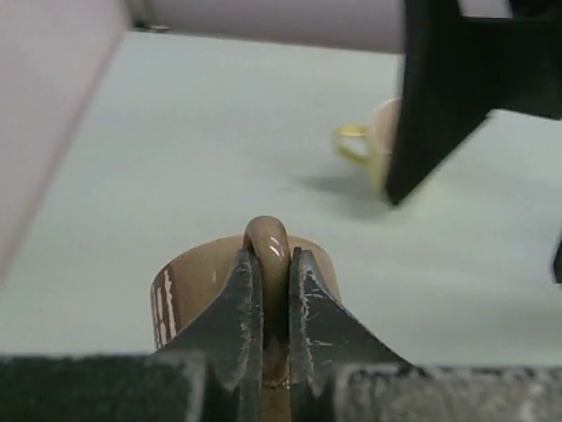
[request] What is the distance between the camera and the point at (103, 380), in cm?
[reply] approx. 3.5 cm
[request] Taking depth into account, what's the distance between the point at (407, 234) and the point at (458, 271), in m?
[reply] approx. 0.070 m
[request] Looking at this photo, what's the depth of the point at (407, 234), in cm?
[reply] approx. 62.4 cm
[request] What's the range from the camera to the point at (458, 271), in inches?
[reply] approx. 23.5 in
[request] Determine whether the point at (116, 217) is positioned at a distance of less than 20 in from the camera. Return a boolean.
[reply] false
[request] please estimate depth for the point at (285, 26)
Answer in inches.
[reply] approx. 32.8 in
